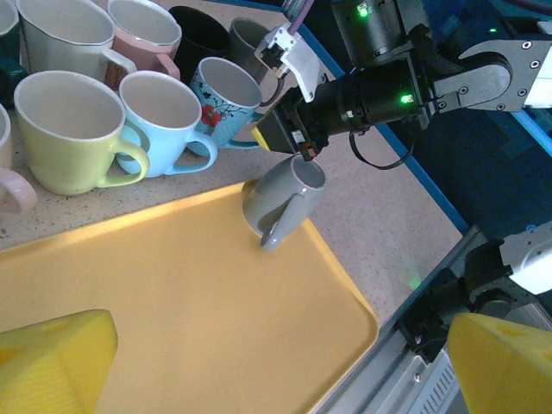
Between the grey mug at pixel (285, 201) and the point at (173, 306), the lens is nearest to the point at (173, 306).
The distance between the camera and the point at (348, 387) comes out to 15.1 inches.
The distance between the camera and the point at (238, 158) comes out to 19.7 inches.
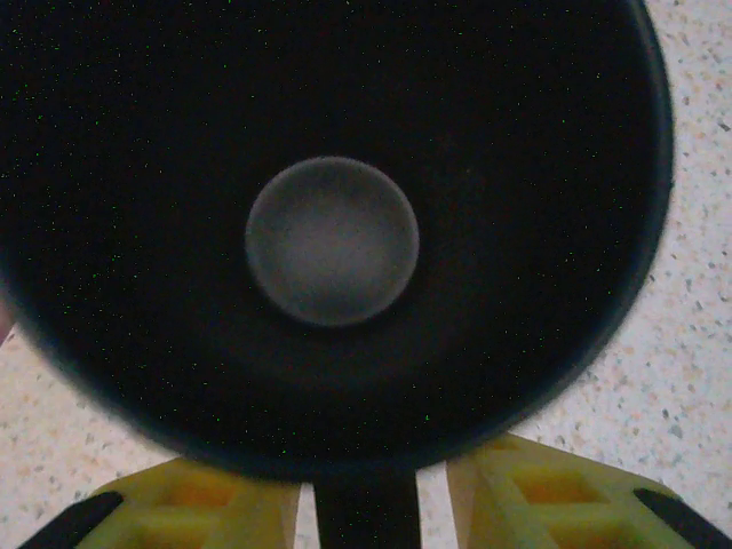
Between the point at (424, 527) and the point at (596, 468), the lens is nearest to the point at (596, 468).
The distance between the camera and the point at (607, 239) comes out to 2.5 inches.
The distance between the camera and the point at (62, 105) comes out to 2.6 inches.
